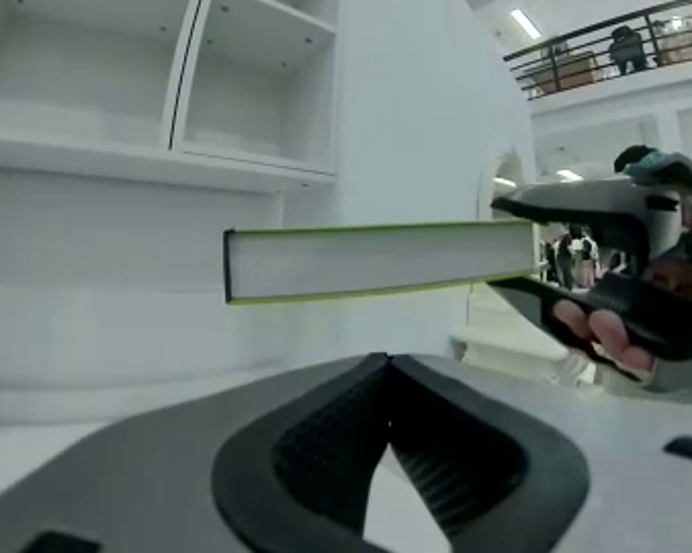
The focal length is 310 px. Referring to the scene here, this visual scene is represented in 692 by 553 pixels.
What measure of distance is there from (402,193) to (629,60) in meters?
3.872

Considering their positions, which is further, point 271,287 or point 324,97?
point 324,97

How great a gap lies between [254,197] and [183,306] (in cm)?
29.1

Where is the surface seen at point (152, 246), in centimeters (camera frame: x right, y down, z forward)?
(-40.3, -4.8, 60.5)

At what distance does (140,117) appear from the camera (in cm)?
52.9

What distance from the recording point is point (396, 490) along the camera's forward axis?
0.462 metres

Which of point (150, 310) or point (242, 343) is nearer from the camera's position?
point (150, 310)

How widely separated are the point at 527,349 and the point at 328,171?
895 mm

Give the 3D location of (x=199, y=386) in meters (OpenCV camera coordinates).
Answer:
(-0.328, 0.253, 0.683)

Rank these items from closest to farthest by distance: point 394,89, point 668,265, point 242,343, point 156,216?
point 668,265, point 156,216, point 242,343, point 394,89

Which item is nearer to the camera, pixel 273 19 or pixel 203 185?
pixel 273 19

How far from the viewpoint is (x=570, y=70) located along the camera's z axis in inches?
98.12

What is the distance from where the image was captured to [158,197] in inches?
23.41

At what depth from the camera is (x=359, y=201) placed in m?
0.876

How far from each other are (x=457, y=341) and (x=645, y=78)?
3.091 meters

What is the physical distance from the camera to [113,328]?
578 mm

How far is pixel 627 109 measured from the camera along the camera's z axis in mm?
1946

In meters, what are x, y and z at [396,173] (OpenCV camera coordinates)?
(0.158, -0.332, 0.944)

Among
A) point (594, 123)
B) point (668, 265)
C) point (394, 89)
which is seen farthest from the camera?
point (594, 123)

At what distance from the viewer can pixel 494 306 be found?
1.186 m

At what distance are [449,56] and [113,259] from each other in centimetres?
137.5

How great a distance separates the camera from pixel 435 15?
0.986 meters

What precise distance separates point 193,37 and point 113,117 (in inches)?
10.63
